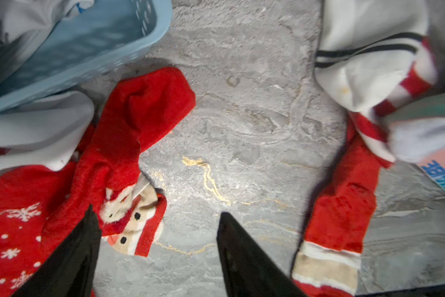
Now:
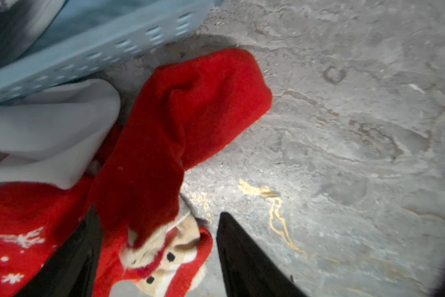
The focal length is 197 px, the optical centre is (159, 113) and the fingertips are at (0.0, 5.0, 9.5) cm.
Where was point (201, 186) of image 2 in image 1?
[156, 163]
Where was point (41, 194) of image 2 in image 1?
[38, 176]
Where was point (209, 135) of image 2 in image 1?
[158, 125]
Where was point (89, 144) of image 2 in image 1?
[74, 136]
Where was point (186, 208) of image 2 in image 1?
[146, 180]
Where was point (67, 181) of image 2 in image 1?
[59, 163]
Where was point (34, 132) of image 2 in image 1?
[32, 130]
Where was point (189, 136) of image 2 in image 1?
[144, 126]
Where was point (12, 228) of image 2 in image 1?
[16, 203]
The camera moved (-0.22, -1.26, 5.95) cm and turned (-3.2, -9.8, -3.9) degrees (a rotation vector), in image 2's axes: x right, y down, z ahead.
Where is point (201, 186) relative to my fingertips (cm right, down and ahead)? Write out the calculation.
Same point in image 1: (156, 163)
Lens distortion: small
Corrected for the turn = (156, 163) rotated by (3.2, 9.8, 3.9) degrees = (187, 153)
Shift in y = 153 − 186 = -33 px
Pixels from centre = 153 − 113 = 40 px
Depth = (focal length × move down − pixels from centre × move ahead) ÷ shift = (197 × (-1.26) − 40 × 5.95) ÷ (-33) = (-248.22 − 238) ÷ (-33) = -486.22 ÷ (-33) = 14.7 cm
Right of the camera ≈ 3.1 cm
Down from the camera ≈ 5.1 cm
From the fingertips = (right, down, depth) − fingertips = (3.1, 5.1, 14.7) − (0.0, 5.0, 9.5) = (3.1, 0.1, 5.2) cm
Between the fingers? no
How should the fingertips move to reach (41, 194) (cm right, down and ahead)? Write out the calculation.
Same point in image 1: (38, 176)
Lens distortion: small
Corrected for the turn = (38, 176) rotated by (3.2, 9.8, 3.9) degrees = (79, 153)
Shift in y = 153 − 194 = -41 px
Pixels from centre = 153 − 113 = 40 px
Depth = (focal length × move down − pixels from centre × move ahead) ÷ shift = (197 × (-1.26) − 40 × 5.95) ÷ (-41) = (-248.22 − 238) ÷ (-41) = -486.22 ÷ (-41) = 11.9 cm
Right of the camera ≈ -7.1 cm
Down from the camera ≈ 4.6 cm
From the fingertips = (right, down, depth) − fingertips = (-7.1, 4.6, 11.9) − (0.0, 5.0, 9.5) = (-7.1, -0.4, 2.4) cm
Between the fingers? no
